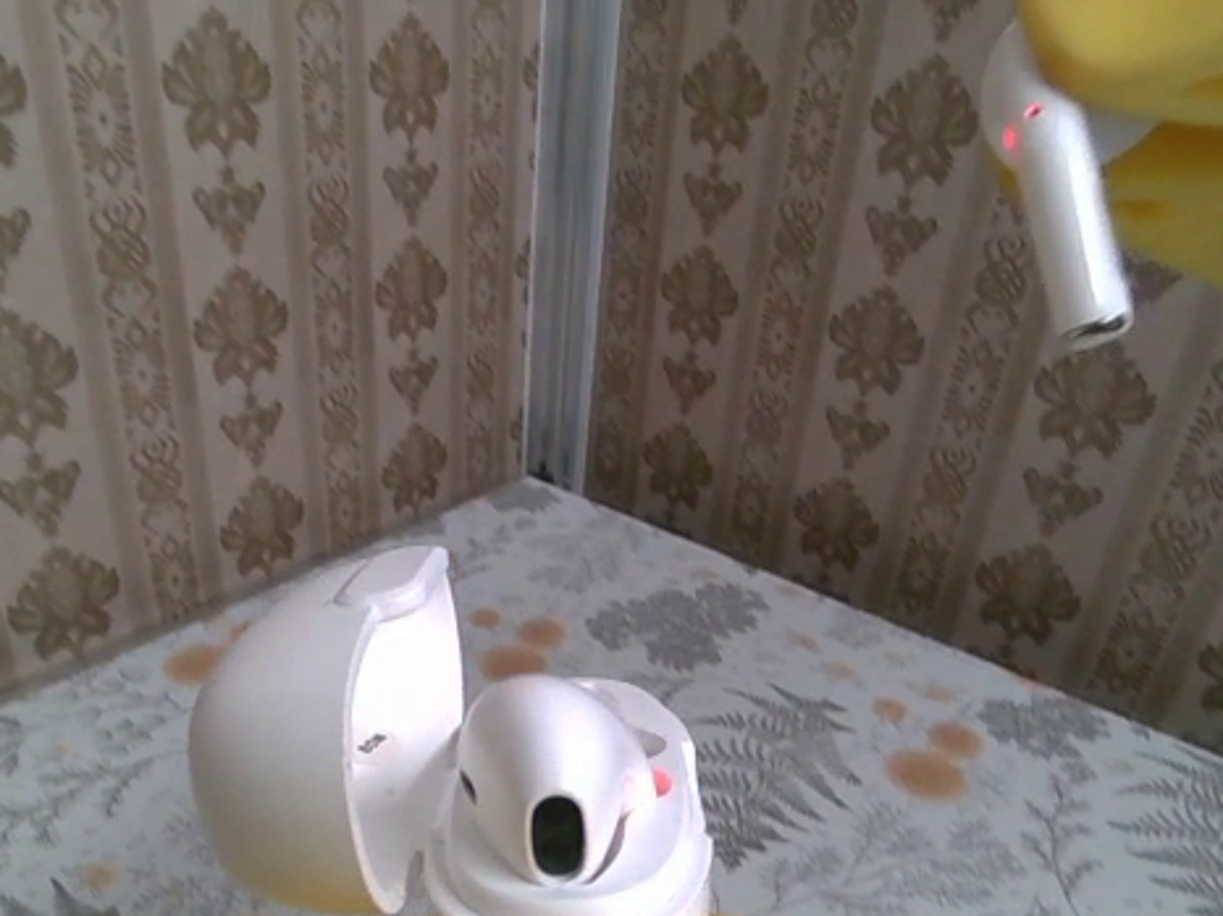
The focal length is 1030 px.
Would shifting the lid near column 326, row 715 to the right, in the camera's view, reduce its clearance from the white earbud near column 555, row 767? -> yes
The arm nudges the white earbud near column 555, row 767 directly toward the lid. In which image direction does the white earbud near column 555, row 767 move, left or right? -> left
